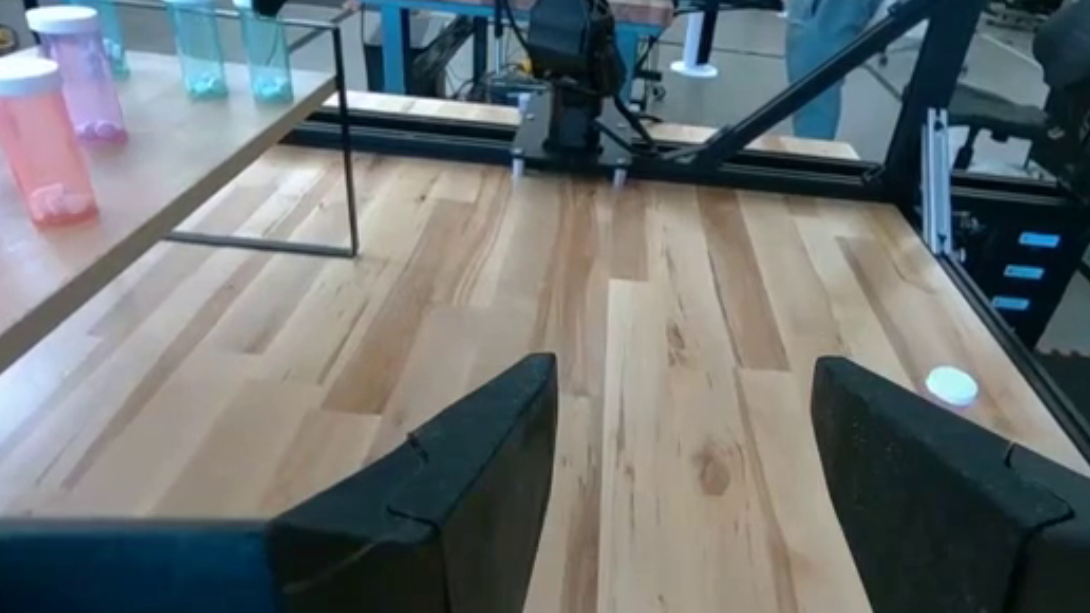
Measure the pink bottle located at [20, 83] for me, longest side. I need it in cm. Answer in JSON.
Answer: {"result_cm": 6.6}
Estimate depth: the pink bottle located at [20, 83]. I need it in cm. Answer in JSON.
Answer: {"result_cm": 25.5}
